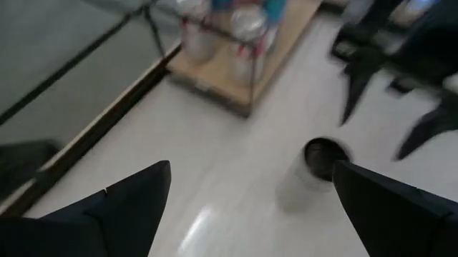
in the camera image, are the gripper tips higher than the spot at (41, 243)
Yes.
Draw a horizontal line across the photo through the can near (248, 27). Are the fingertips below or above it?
In the photo, the fingertips are below the can near (248, 27).
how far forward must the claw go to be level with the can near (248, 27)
Still 28.3 centimeters.
